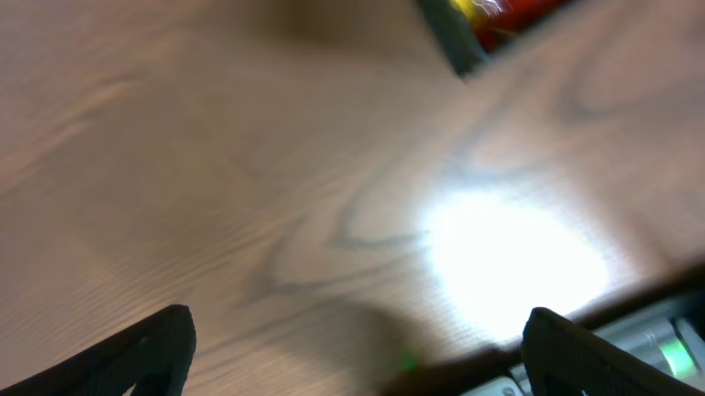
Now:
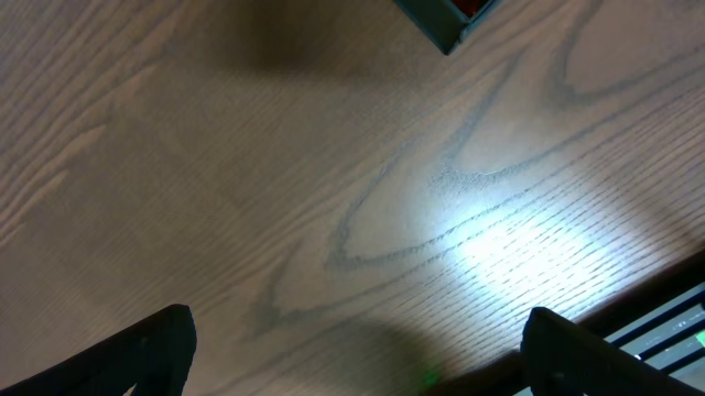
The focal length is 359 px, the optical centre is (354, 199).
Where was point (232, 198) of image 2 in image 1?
[245, 167]
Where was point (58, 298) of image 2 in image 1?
[61, 243]
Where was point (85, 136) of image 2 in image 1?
[109, 89]
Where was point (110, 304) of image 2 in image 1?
[111, 255]
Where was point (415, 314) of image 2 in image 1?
[403, 299]
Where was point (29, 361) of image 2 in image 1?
[23, 301]
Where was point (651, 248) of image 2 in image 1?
[632, 263]
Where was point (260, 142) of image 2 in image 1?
[279, 116]
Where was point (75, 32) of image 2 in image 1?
out of view
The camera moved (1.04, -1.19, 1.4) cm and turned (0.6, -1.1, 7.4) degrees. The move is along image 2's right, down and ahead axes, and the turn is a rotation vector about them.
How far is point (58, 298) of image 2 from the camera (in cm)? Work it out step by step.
Same point in image 1: (61, 243)
Lens distortion: small
Without the rotation = (61, 243) rotated by (-0.6, 1.1, -7.4) degrees = (80, 283)
Shift in x = 80 - 58 = 22 px
Pixels from centre = 80 - 354 = -274 px
Depth = (focal length · move right - pixels from centre · move ahead) / shift = (359 · 1.04 - (-274) · 1.4) / 22 = (373.36 - (-383.6)) / 22 = 756.96 / 22 = 34.4 cm
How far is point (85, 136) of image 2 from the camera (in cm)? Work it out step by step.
Same point in image 1: (109, 89)
Lens distortion: small
Without the rotation = (109, 89) rotated by (-0.6, 1.1, -7.4) degrees = (108, 126)
Shift in x = 108 - 85 = 23 px
Pixels from centre = 108 - 354 = -246 px
Depth = (focal length · move right - pixels from centre · move ahead) / shift = (359 · 1.04 - (-246) · 1.4) / 23 = (373.36 - (-344.4)) / 23 = 717.76 / 23 = 31.2 cm
